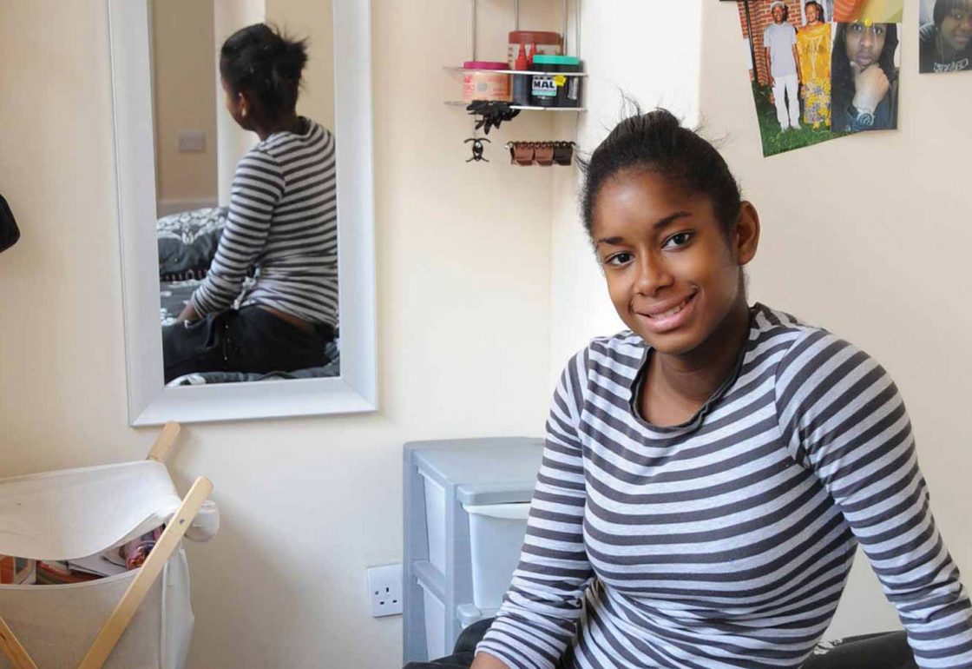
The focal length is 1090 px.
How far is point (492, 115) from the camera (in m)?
1.939
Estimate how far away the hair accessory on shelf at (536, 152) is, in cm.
201.2
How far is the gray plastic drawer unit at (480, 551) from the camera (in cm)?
193.0
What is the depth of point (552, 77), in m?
1.948
